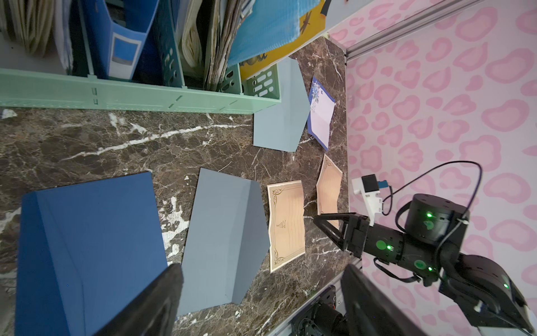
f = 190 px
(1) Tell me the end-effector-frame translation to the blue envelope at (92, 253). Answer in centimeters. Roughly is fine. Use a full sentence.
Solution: In the end effector's own frame, reaching the blue envelope at (92, 253) takes a move of 21 cm left, 10 cm down and 10 cm forward.
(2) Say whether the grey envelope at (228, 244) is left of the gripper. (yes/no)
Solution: Yes
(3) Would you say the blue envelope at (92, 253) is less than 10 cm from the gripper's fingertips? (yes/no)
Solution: No
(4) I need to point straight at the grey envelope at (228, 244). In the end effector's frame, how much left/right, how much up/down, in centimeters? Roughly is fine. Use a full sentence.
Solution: In the gripper's own frame, pointing the fingers straight at the grey envelope at (228, 244) calls for a shift of 6 cm left and 19 cm down.
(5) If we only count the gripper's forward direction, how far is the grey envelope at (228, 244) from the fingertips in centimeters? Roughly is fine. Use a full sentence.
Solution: Only counting the approach direction, the grey envelope at (228, 244) is forward of the fingertip plane by 19 cm.
